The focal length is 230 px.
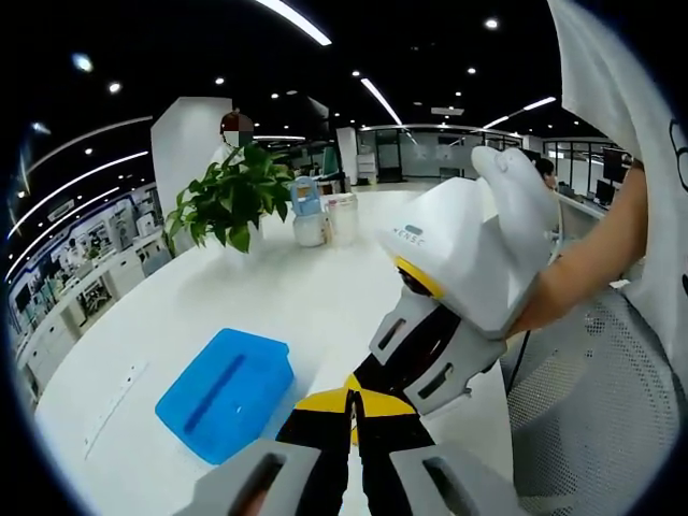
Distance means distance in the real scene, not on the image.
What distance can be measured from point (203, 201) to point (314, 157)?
498.6 cm

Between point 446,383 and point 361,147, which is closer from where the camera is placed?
point 446,383

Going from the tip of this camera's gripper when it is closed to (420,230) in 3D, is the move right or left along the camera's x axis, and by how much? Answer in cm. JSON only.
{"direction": "right", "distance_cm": 2.3}

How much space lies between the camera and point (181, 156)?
82.85 inches

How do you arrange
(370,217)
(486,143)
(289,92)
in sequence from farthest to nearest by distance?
(486,143) → (289,92) → (370,217)

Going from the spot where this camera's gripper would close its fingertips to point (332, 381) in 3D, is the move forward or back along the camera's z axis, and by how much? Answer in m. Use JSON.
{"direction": "forward", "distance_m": 0.145}

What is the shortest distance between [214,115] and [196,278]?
3.464m

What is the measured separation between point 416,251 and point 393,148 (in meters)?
6.098

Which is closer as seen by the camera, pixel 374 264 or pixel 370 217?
pixel 374 264

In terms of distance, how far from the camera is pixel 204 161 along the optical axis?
2493 mm

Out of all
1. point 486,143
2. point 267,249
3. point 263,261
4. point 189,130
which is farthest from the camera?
point 486,143

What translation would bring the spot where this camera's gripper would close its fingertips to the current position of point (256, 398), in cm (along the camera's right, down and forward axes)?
(-10.5, 6.9, 7.8)

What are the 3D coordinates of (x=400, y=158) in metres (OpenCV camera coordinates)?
(1.203, -3.027, 5.239)

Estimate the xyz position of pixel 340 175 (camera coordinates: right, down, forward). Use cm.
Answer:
(-11.9, -85.4, 181.3)

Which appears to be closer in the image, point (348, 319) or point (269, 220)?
point (348, 319)

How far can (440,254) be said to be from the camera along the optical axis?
0.076 metres

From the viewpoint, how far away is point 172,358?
0.965 feet

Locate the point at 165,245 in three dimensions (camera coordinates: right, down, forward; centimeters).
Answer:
(-314.7, -49.0, 276.6)

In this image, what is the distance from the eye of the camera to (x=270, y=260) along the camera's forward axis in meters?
0.612

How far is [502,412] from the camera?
17.8cm

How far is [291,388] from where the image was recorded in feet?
0.830

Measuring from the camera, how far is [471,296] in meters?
0.076

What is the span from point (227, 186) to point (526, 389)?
2.166ft

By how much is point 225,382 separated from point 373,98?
17.238 ft

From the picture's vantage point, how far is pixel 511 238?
0.067 m

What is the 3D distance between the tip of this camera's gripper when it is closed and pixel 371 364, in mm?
41

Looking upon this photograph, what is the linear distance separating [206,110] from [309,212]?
136.94 inches
